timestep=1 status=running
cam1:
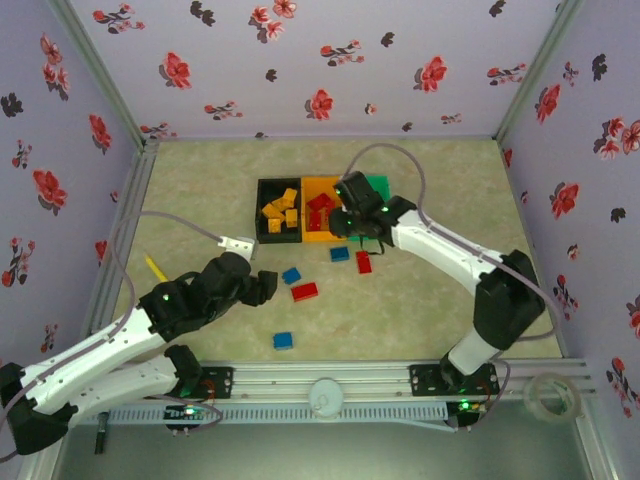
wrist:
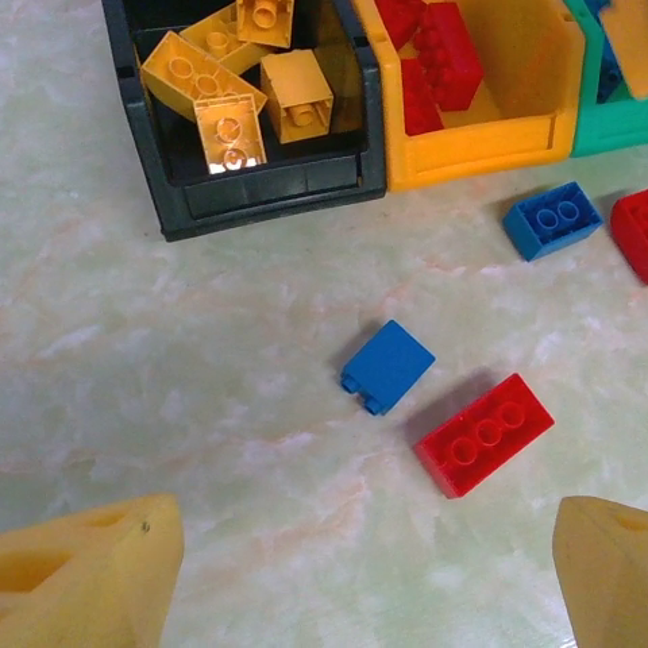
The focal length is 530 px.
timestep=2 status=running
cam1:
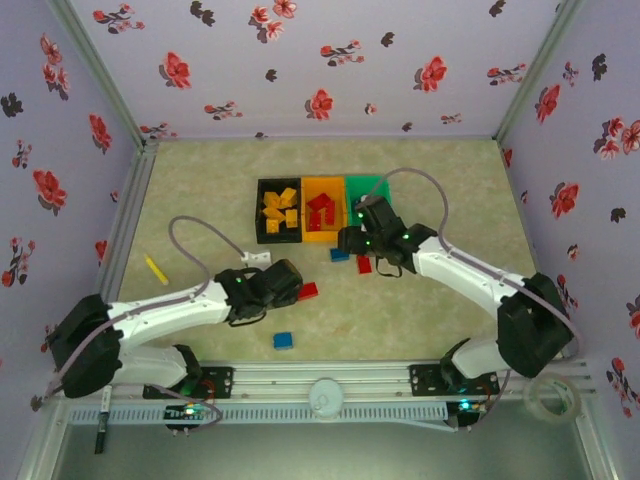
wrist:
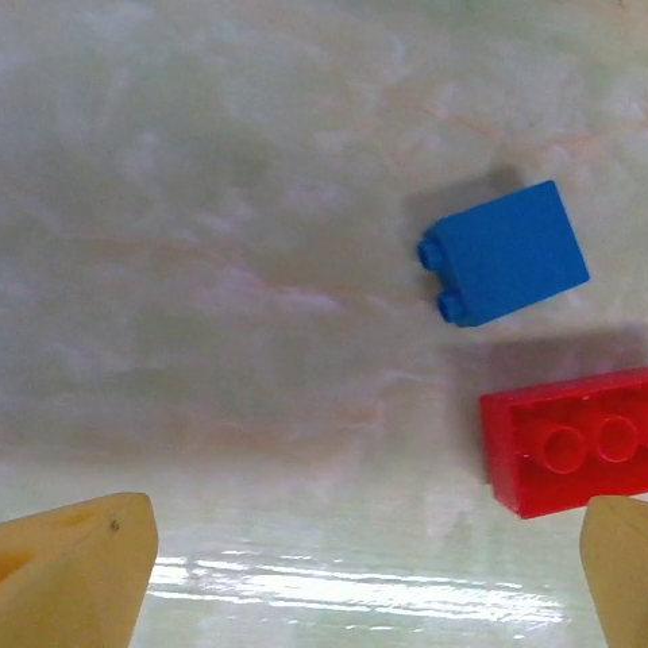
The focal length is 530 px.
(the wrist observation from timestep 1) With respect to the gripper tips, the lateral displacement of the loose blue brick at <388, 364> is 1 centimeter to the right.
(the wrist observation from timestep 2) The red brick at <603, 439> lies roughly 8 centimeters from the fingertips.
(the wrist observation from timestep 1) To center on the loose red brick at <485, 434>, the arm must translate right.
